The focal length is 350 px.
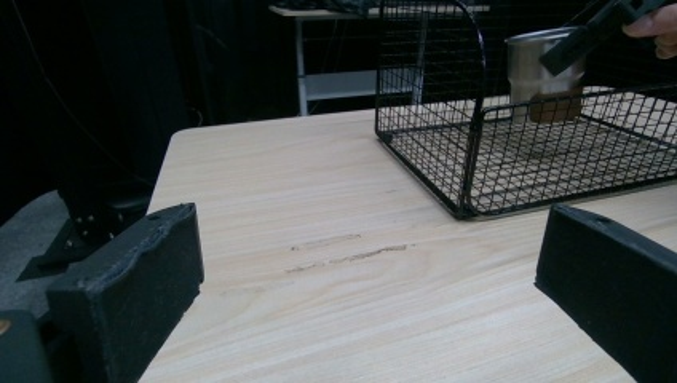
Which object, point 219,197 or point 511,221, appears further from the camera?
point 219,197

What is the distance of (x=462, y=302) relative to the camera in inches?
8.62

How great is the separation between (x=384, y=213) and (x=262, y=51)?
203.1 cm

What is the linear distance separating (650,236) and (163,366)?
14.00 inches

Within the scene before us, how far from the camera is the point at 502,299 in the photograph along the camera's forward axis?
0.221 meters

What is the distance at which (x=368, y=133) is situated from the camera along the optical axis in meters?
0.481

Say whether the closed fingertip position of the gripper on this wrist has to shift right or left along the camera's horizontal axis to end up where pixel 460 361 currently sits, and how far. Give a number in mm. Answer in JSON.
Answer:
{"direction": "right", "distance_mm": 55}

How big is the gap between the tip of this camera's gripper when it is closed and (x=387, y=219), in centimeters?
19.1

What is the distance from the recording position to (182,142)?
468mm

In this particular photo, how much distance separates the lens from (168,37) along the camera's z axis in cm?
124.2

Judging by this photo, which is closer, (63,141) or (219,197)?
(219,197)

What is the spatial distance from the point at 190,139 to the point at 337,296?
354 millimetres

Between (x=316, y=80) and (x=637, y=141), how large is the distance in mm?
1810

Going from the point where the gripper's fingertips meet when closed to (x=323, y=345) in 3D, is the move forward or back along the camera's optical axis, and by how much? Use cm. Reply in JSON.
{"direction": "forward", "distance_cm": 8.1}

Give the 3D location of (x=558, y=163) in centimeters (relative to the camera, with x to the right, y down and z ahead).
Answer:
(24.5, -3.2, 38.4)

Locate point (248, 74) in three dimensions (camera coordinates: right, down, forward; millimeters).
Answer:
(-549, -714, 2098)

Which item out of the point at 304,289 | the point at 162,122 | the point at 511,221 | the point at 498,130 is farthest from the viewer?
the point at 162,122

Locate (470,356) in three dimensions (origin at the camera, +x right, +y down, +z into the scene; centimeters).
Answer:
(7.1, 8.9, 18.6)

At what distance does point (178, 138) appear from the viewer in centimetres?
48.4

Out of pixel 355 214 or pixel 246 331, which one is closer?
pixel 246 331

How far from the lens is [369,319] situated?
0.686 feet

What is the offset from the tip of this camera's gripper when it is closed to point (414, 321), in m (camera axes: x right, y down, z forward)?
(0.036, 0.070, 0.093)

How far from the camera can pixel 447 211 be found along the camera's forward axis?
0.309 meters

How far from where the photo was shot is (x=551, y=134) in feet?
1.503

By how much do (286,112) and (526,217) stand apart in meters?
2.139

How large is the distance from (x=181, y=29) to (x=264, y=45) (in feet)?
2.234

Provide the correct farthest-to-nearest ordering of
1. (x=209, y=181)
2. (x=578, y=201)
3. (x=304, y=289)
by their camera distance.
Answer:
(x=209, y=181) > (x=578, y=201) > (x=304, y=289)
